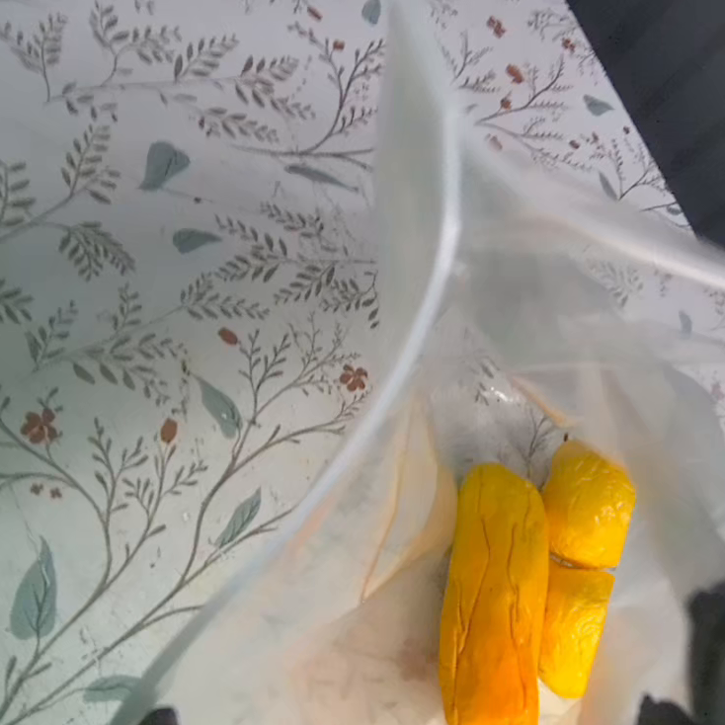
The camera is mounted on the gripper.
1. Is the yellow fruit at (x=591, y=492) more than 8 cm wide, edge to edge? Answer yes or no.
No
